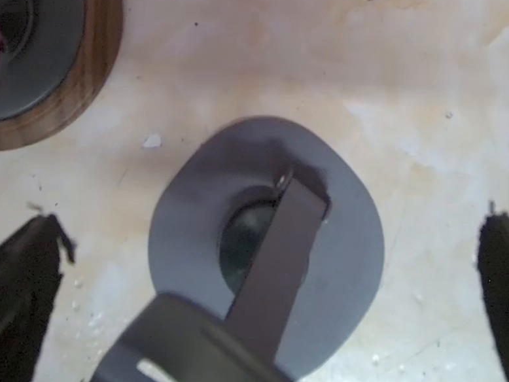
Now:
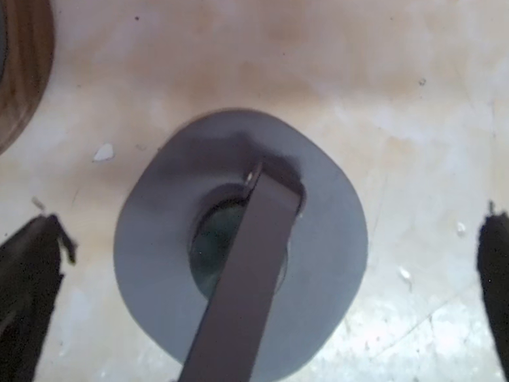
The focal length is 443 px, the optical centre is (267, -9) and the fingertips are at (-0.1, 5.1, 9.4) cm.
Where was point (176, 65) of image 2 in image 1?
[226, 70]
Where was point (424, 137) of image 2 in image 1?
[446, 167]
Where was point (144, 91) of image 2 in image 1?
[194, 90]
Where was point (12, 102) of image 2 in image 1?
[81, 83]
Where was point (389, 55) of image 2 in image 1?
[420, 87]
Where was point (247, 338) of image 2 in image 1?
[275, 317]
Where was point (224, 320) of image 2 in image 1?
[255, 298]
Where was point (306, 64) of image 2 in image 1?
[343, 84]
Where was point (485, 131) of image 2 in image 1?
[504, 170]
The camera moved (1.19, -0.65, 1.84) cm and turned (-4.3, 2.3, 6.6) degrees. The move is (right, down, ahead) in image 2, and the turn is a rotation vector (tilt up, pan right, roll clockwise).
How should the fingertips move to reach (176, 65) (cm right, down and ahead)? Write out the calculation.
Match in image 1: (226, 70)
Lens distortion: small
Without the rotation = (226, 70) rotated by (4.3, -2.3, -6.6) degrees = (216, 42)
Parallax in x = 216 - 176 = 40 px
Pixels from centre = 216 - 267 = -51 px
Depth = (focal length * move right - pixels from centre * move ahead) / parallax = (443 * 1.19 - (-51) * 1.84) / 40 = (527.17 - (-93.84)) / 40 = 621.01 / 40 = 15.5 cm
Right of the camera ≈ -3.2 cm
Down from the camera ≈ 2.4 cm
Offset = (right, down, depth) - fingertips = (-3.2, 2.4, 15.5) - (-0.1, 5.1, 9.4) = (-3.1, -2.7, 6.1) cm
Is that point where the fingertips would close? no
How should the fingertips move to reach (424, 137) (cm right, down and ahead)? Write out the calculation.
Match in image 1: (446, 167)
Lens distortion: small, but non-square pixels can throw off triangulation
Depth ≈ 15.6 cm
Right of the camera ≈ 5.5 cm
Down from the camera ≈ 4.8 cm
Offset = (right, down, depth) - fingertips = (5.5, 4.8, 15.6) - (-0.1, 5.1, 9.4) = (5.6, -0.3, 6.2) cm
Is that point where the fingertips would close? no
